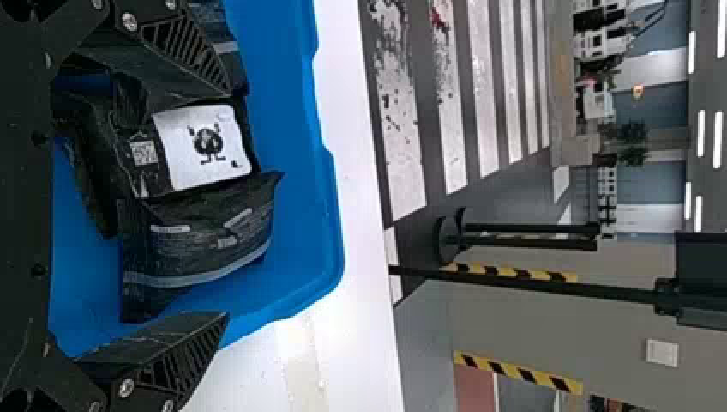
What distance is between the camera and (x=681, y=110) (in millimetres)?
8333

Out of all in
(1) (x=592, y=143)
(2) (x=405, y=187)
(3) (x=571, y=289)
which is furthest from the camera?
(1) (x=592, y=143)

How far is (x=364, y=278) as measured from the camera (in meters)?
0.485

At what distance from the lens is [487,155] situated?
10.892 ft

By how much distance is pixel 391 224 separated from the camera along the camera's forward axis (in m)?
2.005

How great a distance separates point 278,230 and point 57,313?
0.164 m

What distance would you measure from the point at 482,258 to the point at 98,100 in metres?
2.564

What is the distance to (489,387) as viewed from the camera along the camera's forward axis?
324.8 cm

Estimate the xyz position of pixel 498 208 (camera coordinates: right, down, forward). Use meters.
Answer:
(1.293, 0.038, 3.575)

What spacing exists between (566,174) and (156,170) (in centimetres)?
816.5

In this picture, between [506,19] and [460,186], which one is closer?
[460,186]

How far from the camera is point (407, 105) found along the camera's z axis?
7.032 feet

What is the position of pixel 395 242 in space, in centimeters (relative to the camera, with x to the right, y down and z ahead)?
(17.0, 20.9, 202.8)

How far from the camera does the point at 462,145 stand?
283.5 centimetres

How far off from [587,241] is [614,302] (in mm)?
357

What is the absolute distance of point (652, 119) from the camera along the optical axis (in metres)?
8.668

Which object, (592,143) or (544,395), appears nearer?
(544,395)

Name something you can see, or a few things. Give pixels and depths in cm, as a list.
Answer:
- white-labelled packet [203, 145]: 25.4 cm
